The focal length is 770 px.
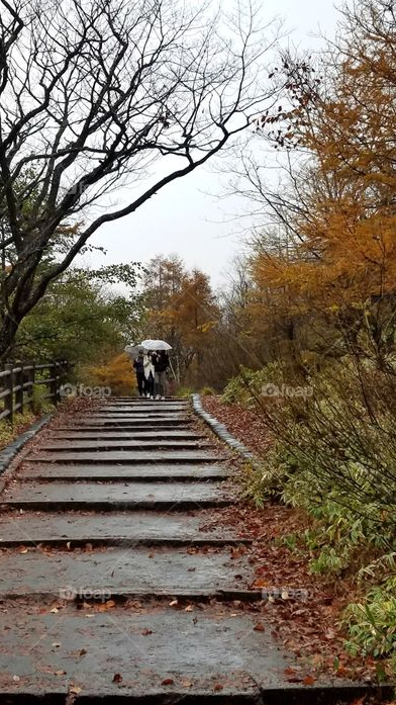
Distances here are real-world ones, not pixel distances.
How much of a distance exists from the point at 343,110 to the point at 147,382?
733 inches

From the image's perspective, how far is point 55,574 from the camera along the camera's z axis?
582 cm

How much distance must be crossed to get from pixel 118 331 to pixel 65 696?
2053 centimetres

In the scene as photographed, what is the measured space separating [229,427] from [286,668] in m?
8.74

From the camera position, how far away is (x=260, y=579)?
579 cm

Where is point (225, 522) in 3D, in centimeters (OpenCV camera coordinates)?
(26, 161, 743)

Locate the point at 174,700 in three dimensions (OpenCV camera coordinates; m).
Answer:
(-0.12, 1.74, 3.91)

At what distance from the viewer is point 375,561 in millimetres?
5252

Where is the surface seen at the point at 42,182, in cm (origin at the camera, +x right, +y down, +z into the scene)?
(-347, -379, 1697)

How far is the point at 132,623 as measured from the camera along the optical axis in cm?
494

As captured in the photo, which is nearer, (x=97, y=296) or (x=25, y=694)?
(x=25, y=694)

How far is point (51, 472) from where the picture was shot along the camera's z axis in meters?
9.62

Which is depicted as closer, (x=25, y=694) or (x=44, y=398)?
(x=25, y=694)

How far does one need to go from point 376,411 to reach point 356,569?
45.6 inches

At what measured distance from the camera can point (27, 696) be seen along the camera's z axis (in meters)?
3.87

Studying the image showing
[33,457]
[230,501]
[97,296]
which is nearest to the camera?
[230,501]

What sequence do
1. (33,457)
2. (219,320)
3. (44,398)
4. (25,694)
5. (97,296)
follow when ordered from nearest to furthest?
(25,694) → (33,457) → (44,398) → (97,296) → (219,320)

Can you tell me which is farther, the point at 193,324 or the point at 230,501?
the point at 193,324

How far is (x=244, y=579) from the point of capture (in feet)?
19.1

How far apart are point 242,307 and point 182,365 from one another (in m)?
27.8

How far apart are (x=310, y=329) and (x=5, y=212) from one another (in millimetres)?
10009

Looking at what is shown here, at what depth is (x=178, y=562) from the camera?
622cm

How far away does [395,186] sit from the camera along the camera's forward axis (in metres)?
10.2
